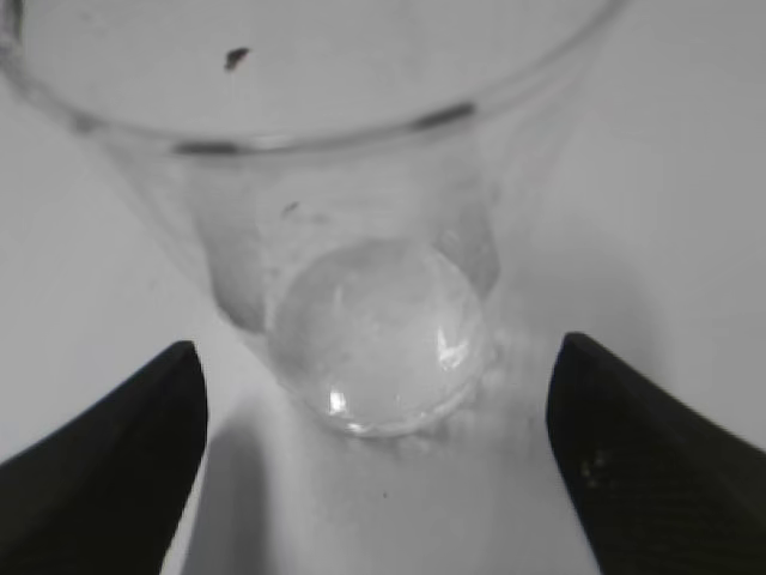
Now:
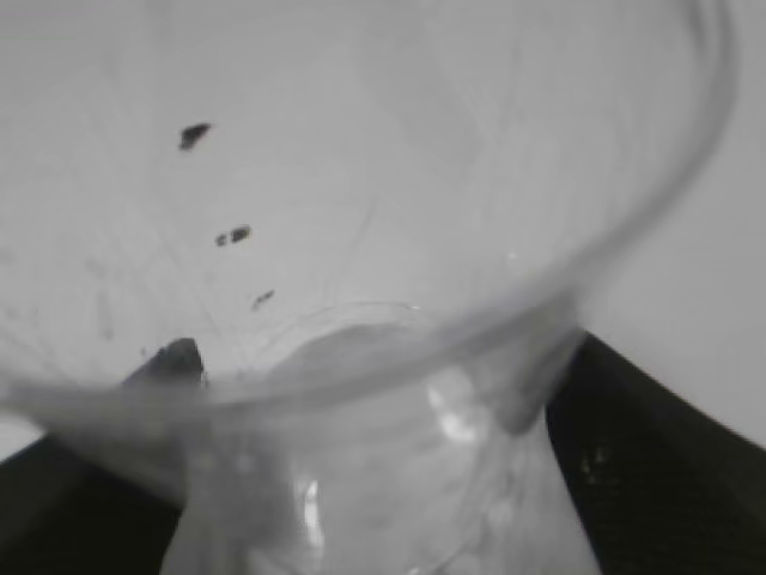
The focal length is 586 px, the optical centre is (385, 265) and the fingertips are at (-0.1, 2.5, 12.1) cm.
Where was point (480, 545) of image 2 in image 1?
[476, 402]
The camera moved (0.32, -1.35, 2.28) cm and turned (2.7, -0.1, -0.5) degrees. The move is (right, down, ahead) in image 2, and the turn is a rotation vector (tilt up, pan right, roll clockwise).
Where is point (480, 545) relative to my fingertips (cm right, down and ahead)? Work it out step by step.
Same point in image 1: (476, 402)
Lens distortion: small
Without the rotation = (476, 402) rotated by (-2.7, 0.1, 0.5) degrees = (477, 432)
Parallax in y = 432 − 545 = -113 px
Pixels from centre = 432 − 265 = 167 px
Depth = (focal length × move down − pixels from centre × move ahead) / parallax = (586 × (-1.35) − 167 × 2.28) / (-113) = (-791.1 − 380.76) / (-113) = -1171.86 / (-113) = 10.4 cm
Right of the camera = (x − centre x) × depth / focal length = (480 − 385) × 10.4 / 586 = 1.7 cm
Down from the camera = (y − centre y) × depth / focal length = (545 − 265) × 10.4 / 586 = 5.0 cm
From the fingertips = (right, down, depth) − fingertips = (1.7, 5.0, 10.4) − (-0.1, 2.5, 12.1) = (1.8, 2.5, -1.7) cm
Would the fingertips close on that exact spot? maybe
